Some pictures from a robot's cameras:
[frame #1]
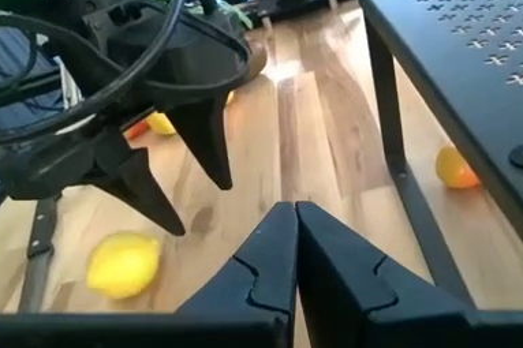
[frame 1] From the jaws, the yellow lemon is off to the left as seen in the photo.
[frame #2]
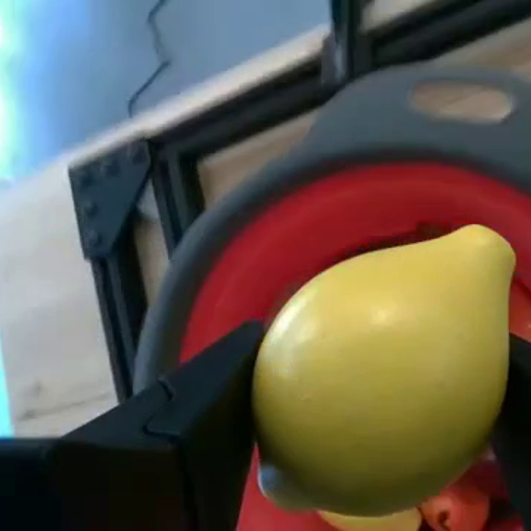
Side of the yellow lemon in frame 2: right.
